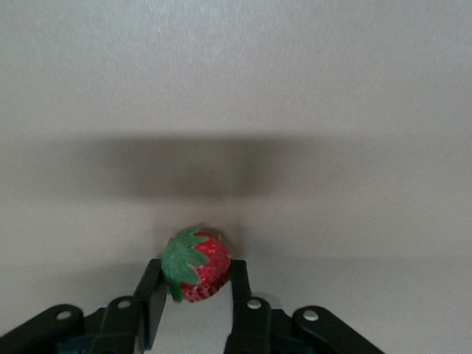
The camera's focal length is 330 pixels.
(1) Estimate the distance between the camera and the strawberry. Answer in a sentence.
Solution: That's 14.1 cm.
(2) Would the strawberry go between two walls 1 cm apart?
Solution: No.
